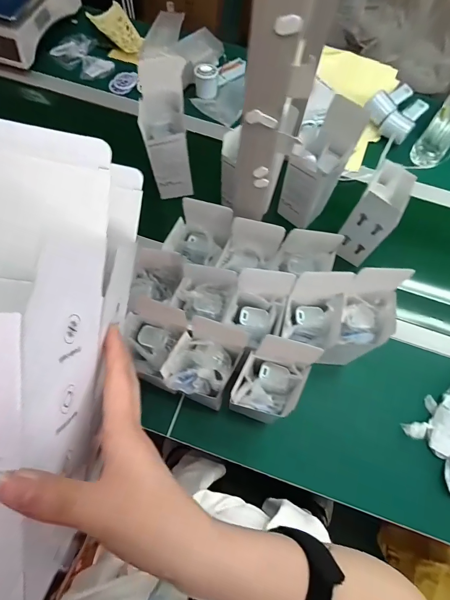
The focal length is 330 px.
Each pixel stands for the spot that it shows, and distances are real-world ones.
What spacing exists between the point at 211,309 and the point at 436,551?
3.431ft

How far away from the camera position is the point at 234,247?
48.6 centimetres

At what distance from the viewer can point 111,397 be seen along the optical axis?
0.654 ft

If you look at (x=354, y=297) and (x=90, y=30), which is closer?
(x=354, y=297)

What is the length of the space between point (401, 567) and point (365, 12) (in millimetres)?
2052

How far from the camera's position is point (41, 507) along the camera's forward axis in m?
0.143

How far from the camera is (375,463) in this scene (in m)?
0.654

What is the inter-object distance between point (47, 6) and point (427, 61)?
131.3cm

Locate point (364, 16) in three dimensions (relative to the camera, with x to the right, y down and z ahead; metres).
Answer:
(0.588, -1.200, 1.412)

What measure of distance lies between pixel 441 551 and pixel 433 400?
68.0cm

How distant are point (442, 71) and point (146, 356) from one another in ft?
5.186

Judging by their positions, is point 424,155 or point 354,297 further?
point 424,155

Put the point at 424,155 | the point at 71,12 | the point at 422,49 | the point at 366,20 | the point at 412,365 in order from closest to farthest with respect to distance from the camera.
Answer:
the point at 412,365, the point at 424,155, the point at 71,12, the point at 422,49, the point at 366,20

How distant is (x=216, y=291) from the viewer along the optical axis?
45.9cm

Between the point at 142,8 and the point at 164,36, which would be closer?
the point at 164,36

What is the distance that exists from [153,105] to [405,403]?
721 mm

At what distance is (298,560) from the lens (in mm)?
211

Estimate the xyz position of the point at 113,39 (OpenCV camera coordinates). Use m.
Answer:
(-0.294, -0.685, 0.879)

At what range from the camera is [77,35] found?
0.896 m

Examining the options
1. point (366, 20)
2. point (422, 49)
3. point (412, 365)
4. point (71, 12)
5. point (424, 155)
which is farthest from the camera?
point (366, 20)

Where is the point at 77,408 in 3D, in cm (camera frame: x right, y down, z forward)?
(-8.5, 6.3, 19.4)

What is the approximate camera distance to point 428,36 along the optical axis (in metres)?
1.256

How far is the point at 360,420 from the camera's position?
690 millimetres
